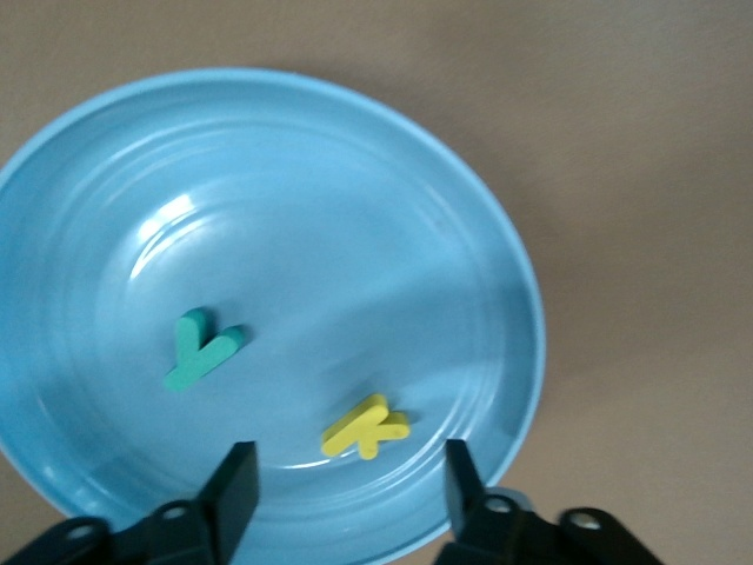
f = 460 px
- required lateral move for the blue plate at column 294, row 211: left
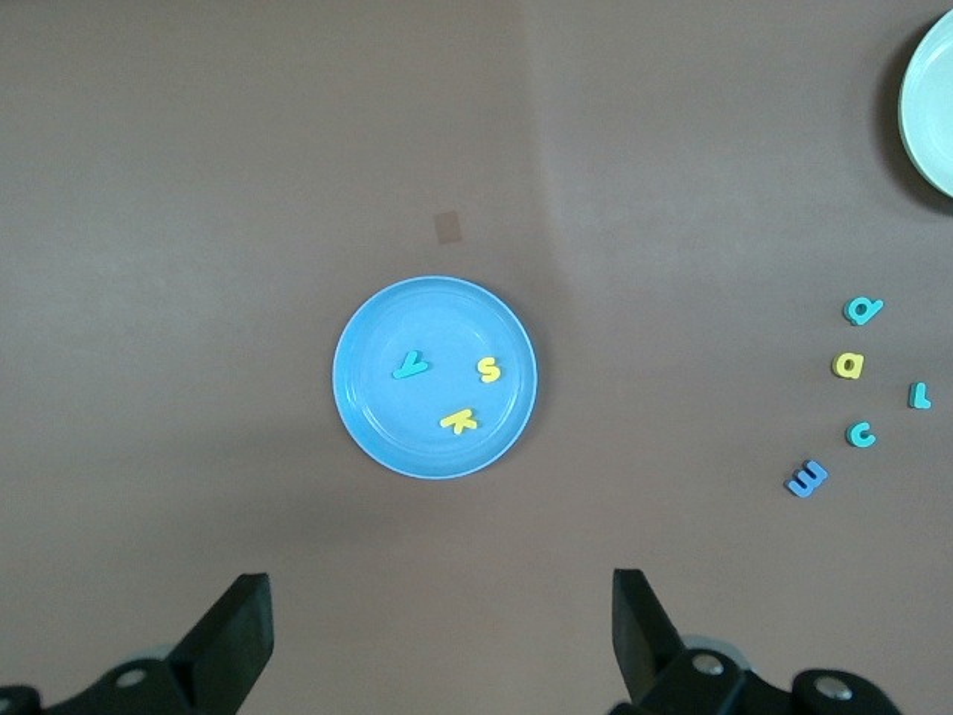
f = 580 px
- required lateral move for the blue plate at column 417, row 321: left
